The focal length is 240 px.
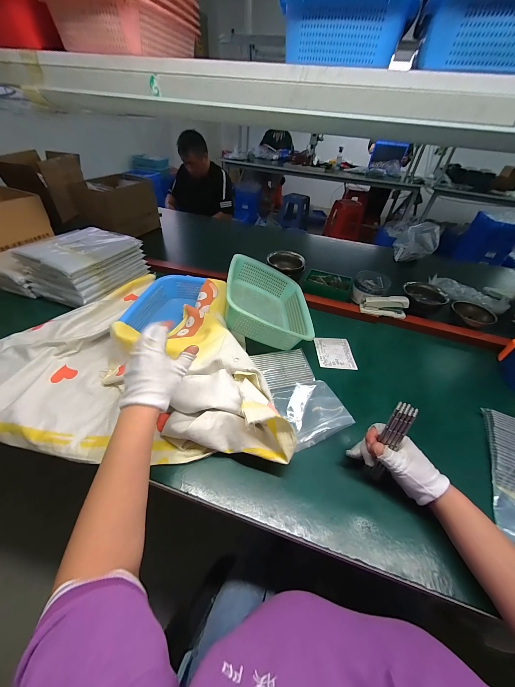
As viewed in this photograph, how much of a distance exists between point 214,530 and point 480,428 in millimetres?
607

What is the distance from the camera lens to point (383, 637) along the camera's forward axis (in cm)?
24.9

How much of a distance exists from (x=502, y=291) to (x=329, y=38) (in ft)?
2.986

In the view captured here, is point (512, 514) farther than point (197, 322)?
No

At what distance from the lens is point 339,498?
1.265 ft

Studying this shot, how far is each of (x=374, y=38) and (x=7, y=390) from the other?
0.835 metres

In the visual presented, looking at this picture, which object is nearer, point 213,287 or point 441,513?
point 441,513

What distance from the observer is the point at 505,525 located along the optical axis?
34.3cm

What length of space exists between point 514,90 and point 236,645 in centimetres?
73.4

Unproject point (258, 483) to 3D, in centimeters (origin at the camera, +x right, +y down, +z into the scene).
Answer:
(0.2, 22.3, 38.9)

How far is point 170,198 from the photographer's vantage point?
1945mm

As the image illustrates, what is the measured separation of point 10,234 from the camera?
74.2 centimetres

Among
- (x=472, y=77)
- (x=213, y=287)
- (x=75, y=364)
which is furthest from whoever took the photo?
(x=213, y=287)

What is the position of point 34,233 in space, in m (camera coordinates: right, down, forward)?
(-0.732, -0.360, 0.797)

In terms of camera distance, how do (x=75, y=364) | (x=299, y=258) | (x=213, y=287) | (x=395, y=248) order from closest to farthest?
(x=75, y=364)
(x=213, y=287)
(x=299, y=258)
(x=395, y=248)

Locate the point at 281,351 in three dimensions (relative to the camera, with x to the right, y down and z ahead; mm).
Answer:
(58, 19, 587)

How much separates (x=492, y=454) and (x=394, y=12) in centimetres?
69.0

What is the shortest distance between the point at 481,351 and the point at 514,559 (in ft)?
1.634

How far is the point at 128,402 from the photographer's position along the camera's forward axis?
0.328 m

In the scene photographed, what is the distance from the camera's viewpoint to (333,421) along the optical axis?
429 mm

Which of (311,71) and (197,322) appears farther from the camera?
(197,322)

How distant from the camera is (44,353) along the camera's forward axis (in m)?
0.521

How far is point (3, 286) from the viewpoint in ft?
2.198
